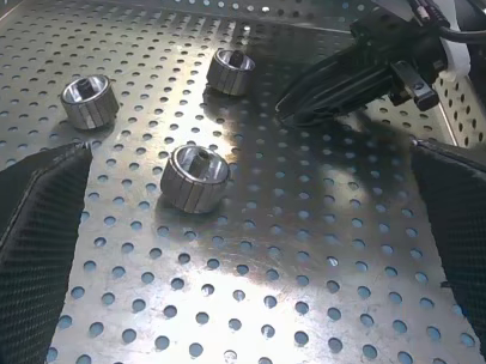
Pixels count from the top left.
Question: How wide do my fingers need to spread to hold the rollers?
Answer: Approximately 3.5 cm.

